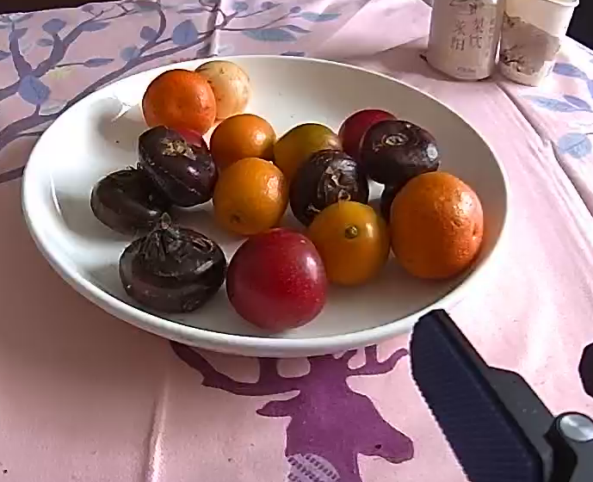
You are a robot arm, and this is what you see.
From where the picture was taken, pixel <219, 6> is about 50.2 centimeters away.
In camera coordinates, pixel <367, 256> has a depth of 22.1 centimeters.
distance from pixel <541, 266> to pixel <350, 133> is roughly 13.2 centimeters
Checking pixel <560, 143> against pixel <541, 266>, the one with less depth is pixel <541, 266>.
A string stretched from pixel <75, 163> to pixel <219, 6> would measure 30.1 centimeters.
